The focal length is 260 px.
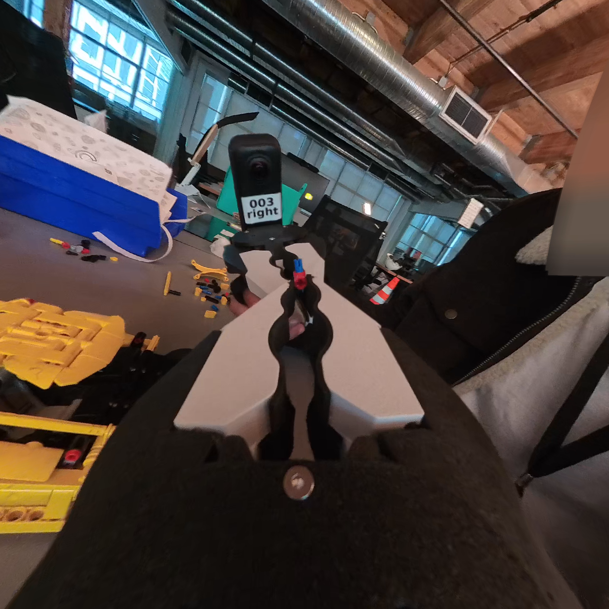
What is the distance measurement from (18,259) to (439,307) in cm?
52.8

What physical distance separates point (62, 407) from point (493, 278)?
0.431m

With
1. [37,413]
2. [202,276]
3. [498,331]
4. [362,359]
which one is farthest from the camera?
[202,276]

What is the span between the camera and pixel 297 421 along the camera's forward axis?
0.270 meters

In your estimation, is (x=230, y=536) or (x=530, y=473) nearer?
(x=230, y=536)

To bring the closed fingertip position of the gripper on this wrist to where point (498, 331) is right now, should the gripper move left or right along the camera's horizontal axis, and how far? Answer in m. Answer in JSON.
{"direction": "right", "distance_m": 0.226}

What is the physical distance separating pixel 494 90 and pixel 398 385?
16.603 ft

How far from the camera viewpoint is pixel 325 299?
11.3cm

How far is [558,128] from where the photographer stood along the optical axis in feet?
11.598

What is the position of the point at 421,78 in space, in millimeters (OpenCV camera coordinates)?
(1390, -2676, 3030)

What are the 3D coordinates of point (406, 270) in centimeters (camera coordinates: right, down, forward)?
(140.1, -46.4, 351.0)

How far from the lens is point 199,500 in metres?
0.047

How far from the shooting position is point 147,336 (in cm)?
28.2

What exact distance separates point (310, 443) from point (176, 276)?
0.346m

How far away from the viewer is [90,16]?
178.22 inches

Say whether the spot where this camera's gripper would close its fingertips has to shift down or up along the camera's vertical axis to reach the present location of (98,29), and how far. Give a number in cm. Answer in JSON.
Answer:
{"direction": "up", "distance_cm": 494.6}

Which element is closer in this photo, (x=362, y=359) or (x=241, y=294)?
(x=362, y=359)

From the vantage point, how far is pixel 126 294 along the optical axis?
12.99 inches

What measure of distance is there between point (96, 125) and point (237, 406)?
2.212 ft

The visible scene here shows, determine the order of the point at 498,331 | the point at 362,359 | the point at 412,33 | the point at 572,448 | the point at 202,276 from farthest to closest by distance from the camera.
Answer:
the point at 412,33, the point at 202,276, the point at 498,331, the point at 572,448, the point at 362,359

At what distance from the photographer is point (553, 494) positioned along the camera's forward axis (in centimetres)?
23.4

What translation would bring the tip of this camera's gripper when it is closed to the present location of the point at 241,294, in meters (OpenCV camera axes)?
(-0.058, 0.005, 0.086)

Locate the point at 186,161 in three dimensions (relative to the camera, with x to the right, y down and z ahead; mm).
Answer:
(-1277, -1545, 2768)

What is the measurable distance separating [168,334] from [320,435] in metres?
0.204

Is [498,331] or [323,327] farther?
[498,331]

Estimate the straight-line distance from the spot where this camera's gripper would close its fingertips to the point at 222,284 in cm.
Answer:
36.2

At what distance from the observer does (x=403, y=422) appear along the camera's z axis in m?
0.065
